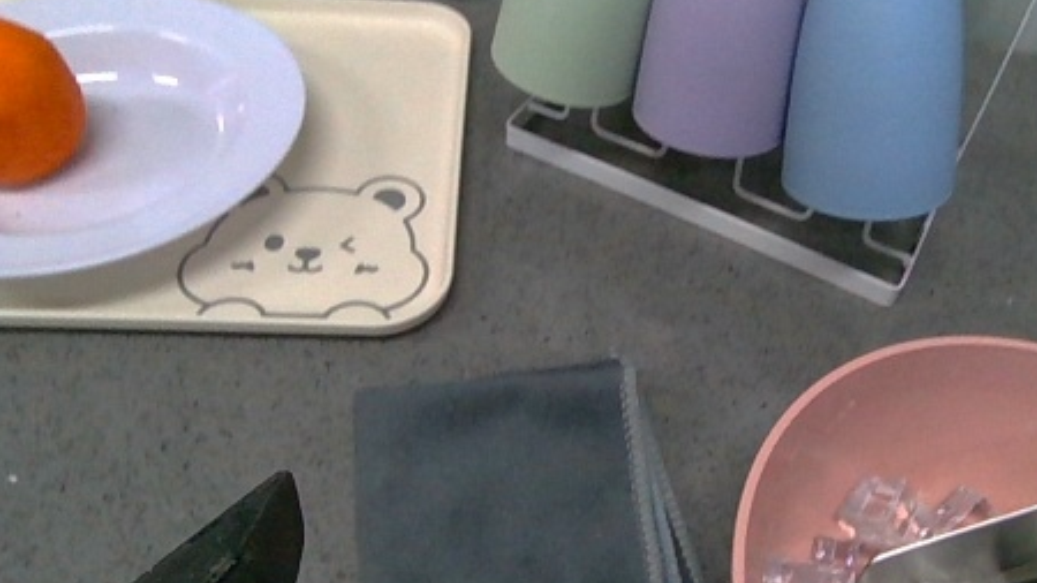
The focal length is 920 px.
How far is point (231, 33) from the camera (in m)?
0.51
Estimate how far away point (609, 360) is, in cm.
39.8
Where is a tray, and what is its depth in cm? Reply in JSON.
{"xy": [369, 173], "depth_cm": 49.2}
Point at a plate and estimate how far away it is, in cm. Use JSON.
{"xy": [197, 93], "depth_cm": 51.8}
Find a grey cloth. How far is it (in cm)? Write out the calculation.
Location: (524, 544)
Opposite edges: (361, 546), (675, 509)
Apparent size = sqrt((675 - 361)^2 + (546 - 509)^2) = 316 px
Physical size ≈ 12.1 cm
Distance = focal length * physical size / apparent size = 920 * 12.1 / 316 = 35.2 cm
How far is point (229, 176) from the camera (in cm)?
45.1
